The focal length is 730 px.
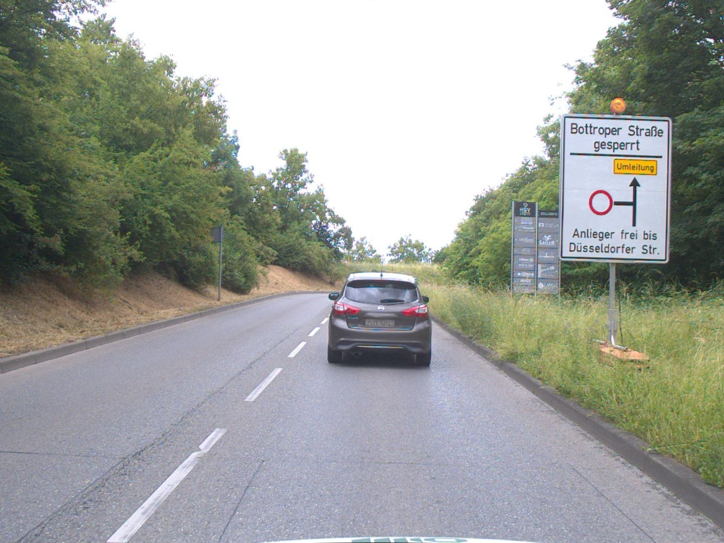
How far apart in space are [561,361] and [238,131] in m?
38.6

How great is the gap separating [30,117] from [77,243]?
5082 mm

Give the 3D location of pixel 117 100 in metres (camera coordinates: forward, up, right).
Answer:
(22.93, 5.10, -7.65)

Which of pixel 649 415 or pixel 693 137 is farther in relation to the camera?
pixel 693 137

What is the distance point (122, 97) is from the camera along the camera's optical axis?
84.1 ft

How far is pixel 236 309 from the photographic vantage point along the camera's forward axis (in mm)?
27367

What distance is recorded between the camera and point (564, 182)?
10429mm

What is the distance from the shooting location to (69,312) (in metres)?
17.3

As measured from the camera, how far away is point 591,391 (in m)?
7.87

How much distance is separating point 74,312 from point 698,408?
15.4m

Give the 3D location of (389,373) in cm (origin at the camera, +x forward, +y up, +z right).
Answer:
(1136, -151, 43)

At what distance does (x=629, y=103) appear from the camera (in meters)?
22.1

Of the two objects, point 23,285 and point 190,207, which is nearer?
point 23,285

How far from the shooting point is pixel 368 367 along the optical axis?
12.1 m

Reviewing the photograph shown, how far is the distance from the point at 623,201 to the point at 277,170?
59294 millimetres

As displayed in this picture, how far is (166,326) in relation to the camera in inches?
714

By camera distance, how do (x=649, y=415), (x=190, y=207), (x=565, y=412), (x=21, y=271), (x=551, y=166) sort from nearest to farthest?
1. (x=649, y=415)
2. (x=565, y=412)
3. (x=21, y=271)
4. (x=190, y=207)
5. (x=551, y=166)

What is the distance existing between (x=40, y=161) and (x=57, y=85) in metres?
1.65

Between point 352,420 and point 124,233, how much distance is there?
17610 mm

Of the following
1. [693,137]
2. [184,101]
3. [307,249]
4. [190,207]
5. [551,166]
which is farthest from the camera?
[307,249]

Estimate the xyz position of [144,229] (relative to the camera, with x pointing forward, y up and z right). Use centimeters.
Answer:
(2160, 119, -640)

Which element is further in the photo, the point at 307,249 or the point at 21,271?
the point at 307,249

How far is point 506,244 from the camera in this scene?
966 inches
